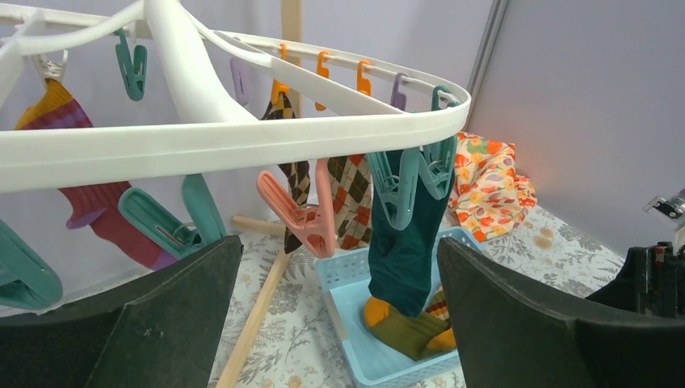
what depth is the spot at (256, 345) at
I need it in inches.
21.0in.
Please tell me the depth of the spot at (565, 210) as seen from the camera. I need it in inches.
33.4in.
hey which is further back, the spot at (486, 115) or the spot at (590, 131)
The spot at (486, 115).
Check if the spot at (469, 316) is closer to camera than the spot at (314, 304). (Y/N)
Y.
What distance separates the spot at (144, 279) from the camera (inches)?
3.6in.
